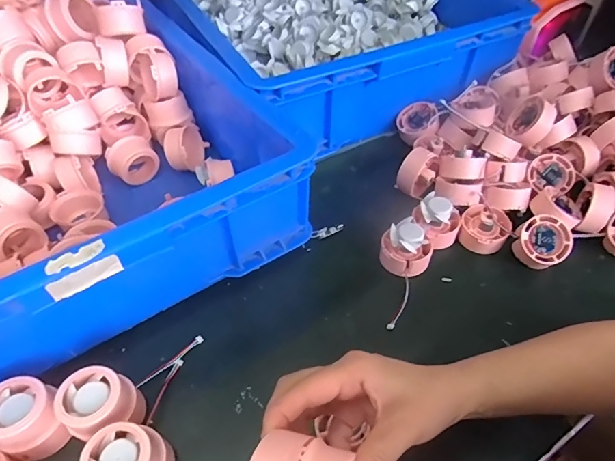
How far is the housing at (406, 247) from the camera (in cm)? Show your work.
Opposite edges: (410, 216), (410, 278)
Real size ≈ 6.5 cm
Size in pixels = 278 − 216 = 62 px
Focal length ≈ 430 px
Depth = focal length × real size / size in pixels = 430 × 6.5 / 62 = 45.1 cm
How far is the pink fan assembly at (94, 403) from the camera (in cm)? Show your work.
Opposite edges: (57, 418), (140, 391)
Real size ≈ 7.1 cm
Size in pixels = √((140 − 57)² + (418 − 391)²) = 87 px
Depth = focal length × real size / size in pixels = 430 × 7.1 / 87 = 35.1 cm
